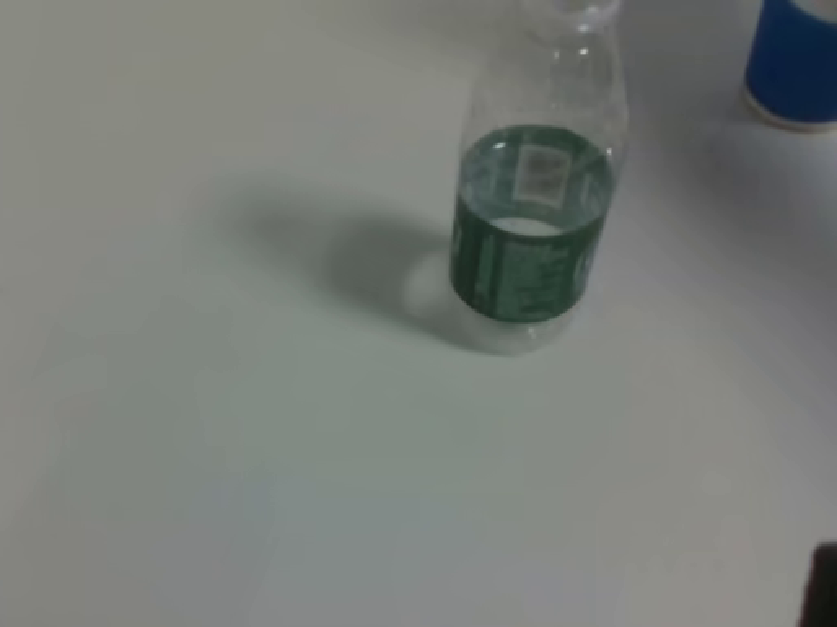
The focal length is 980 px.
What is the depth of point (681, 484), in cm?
37.9
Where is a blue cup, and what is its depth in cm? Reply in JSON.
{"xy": [792, 74], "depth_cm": 46.6}
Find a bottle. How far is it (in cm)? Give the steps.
Location: (546, 131)
Opposite edges: (461, 165), (616, 183)
Apparent span = sqrt((616 - 461)**2 + (183 - 165)**2) = 156 px
Physical span ~ 5.6 cm
Depth = focal length * physical span / apparent span = 980 * 5.6 / 156 = 35.2 cm
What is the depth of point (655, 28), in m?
0.555
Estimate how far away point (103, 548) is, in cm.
36.5
